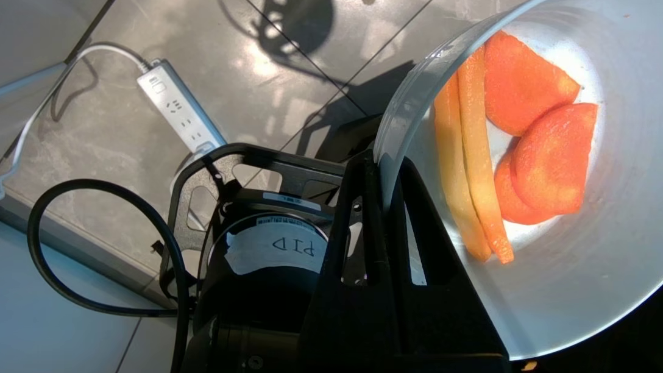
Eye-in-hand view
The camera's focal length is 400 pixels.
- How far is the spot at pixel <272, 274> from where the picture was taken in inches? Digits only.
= 9.2
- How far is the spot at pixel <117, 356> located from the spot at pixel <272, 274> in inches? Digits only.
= 29.1
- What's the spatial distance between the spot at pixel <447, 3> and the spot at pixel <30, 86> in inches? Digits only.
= 25.8
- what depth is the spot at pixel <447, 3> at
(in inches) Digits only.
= 27.0
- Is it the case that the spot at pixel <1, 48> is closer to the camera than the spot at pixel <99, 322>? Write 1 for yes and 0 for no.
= 1
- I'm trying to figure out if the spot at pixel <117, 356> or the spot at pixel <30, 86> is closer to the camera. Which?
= spot at pixel <30, 86>
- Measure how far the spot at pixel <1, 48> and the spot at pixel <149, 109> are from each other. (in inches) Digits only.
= 13.6
